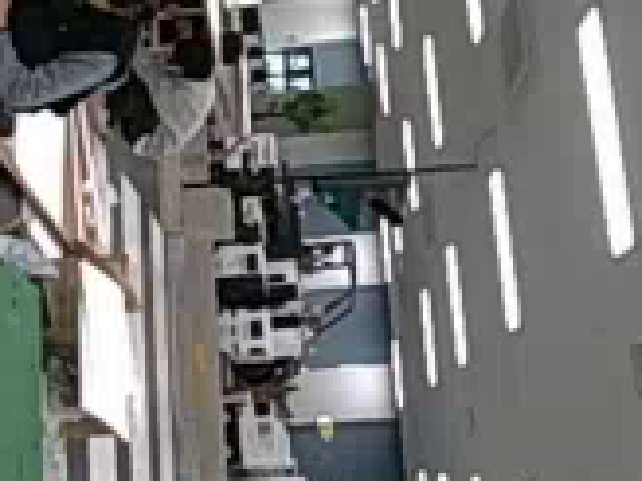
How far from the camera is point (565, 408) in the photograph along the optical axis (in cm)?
560.1

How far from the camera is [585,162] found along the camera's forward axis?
5.025 m

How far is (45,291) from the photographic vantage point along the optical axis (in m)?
3.219

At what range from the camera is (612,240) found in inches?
176.92

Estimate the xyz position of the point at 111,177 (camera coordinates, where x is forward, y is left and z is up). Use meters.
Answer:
(4.913, 1.234, 0.369)

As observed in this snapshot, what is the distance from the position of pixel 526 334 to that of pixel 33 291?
4418 millimetres

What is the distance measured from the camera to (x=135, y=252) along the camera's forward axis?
5.401 metres

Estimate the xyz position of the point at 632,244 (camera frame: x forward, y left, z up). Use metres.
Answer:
(4.353, -1.455, -0.032)

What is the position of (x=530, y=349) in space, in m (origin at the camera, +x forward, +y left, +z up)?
(6.402, -1.474, -0.804)

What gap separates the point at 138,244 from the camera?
5.516m

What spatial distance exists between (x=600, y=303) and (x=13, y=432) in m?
3.413

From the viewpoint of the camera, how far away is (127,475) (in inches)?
186.89

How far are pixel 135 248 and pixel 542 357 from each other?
113.41 inches

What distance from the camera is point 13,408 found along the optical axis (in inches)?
98.85

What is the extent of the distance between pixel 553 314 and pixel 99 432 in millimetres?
3313

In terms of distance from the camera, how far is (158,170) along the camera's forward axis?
6548mm
